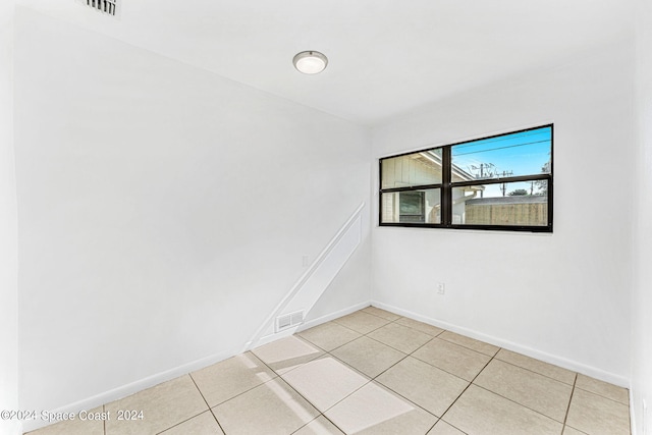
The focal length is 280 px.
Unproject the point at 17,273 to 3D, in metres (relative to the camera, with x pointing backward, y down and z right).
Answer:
(-1.60, 0.32, -1.78)

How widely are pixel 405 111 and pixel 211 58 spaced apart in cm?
216

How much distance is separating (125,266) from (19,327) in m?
0.58

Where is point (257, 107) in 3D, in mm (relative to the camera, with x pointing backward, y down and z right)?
(-2664, -1061, -663)

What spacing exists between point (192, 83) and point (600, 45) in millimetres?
3136

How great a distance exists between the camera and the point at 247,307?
2607mm

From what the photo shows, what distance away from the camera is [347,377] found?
7.20 feet

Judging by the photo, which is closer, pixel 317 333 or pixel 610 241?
pixel 610 241

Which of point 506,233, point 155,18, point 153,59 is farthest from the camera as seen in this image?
point 506,233

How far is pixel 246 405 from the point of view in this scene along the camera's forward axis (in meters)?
1.87

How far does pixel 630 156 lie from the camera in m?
1.98

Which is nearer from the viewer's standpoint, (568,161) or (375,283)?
(568,161)

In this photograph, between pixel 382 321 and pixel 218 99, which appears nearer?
pixel 218 99

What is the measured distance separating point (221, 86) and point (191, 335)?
7.01ft

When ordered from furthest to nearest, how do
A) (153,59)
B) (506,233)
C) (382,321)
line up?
(382,321)
(506,233)
(153,59)

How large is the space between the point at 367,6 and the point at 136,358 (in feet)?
9.30

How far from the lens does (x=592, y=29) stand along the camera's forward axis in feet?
6.13

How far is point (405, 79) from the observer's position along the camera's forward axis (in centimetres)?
255

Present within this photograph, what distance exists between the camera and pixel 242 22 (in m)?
1.81

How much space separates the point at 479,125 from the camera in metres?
2.78

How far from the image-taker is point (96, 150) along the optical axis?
1.86 m

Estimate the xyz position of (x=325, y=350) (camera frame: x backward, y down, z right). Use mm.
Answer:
(-2623, 1267, -5)

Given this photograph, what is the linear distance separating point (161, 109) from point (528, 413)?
131 inches
